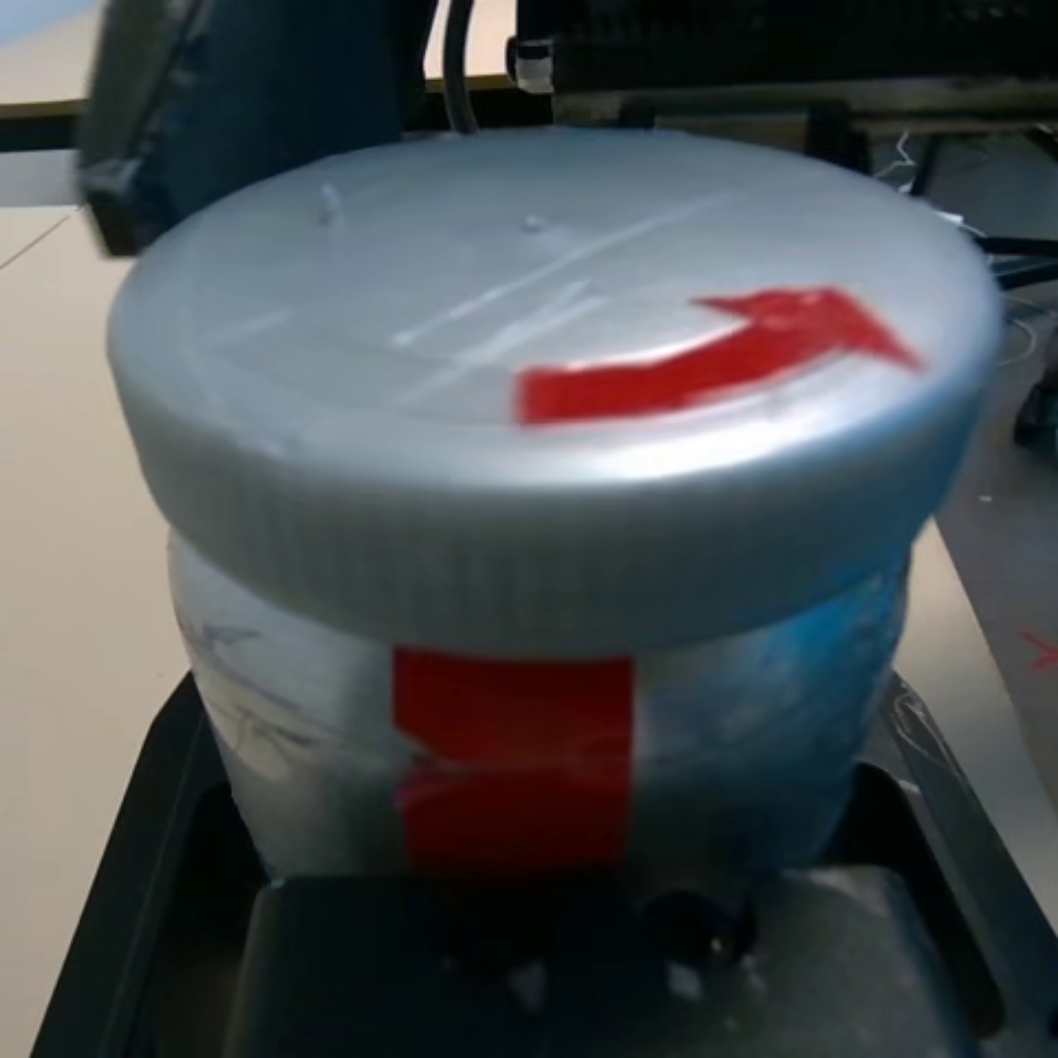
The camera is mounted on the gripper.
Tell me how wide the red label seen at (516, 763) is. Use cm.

1.5 cm wide.

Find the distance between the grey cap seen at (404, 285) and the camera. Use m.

0.065 m.

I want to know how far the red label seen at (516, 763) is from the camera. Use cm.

Close to 6.2 cm.

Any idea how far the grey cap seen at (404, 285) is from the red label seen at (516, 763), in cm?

Close to 3.6 cm.

